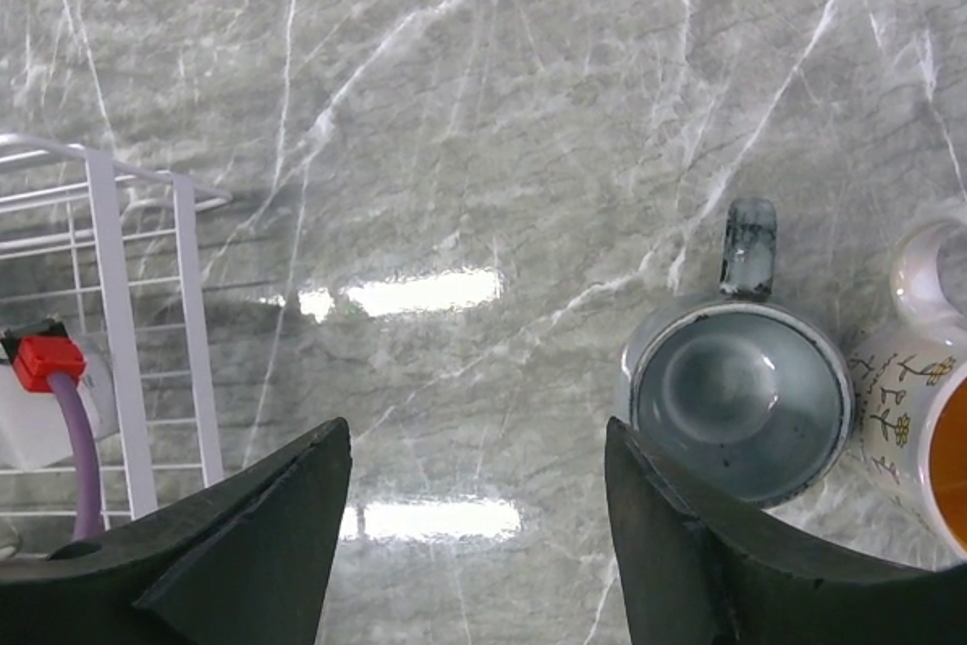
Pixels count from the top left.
Input: The arm must reach the mug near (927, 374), starting from the grey handle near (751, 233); which direction across the image is that, left or right?
Output: Right
Input: If this photo were mirrored left to right, would the grey handle end up on the left half?
Output: Yes
Input: For someone facing the lens head-on, which arm, right or left, would have to reach across their body to touch the mug?
Output: Right
